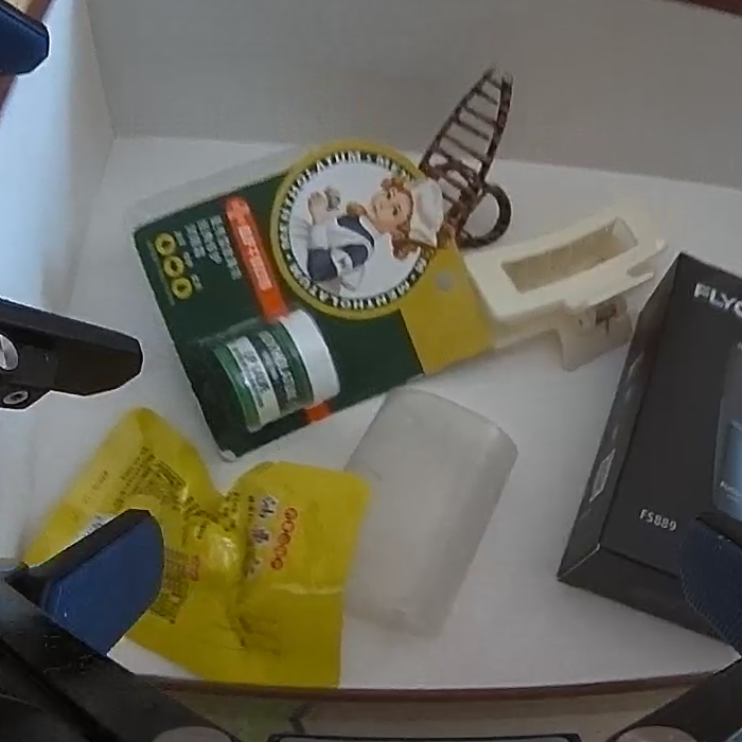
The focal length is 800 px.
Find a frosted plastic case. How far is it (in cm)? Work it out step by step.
Location: (426, 508)
Opposite edges: (362, 619), (458, 404)
Size in pixels = √((458 - 362)² + (619 - 404)²) = 235 px
Actual size ≈ 8.0 cm
Distance from the camera = focal length × actual size / size in pixels = 800 × 8.0 / 235 = 27.2 cm
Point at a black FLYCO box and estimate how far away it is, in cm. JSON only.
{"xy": [723, 434], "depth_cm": 25.7}
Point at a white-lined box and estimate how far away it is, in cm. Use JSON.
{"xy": [447, 41], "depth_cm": 29.9}
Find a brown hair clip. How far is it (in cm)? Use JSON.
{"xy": [469, 147], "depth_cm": 29.1}
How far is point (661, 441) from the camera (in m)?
0.25
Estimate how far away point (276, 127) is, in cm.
33.5
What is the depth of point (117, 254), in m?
0.30
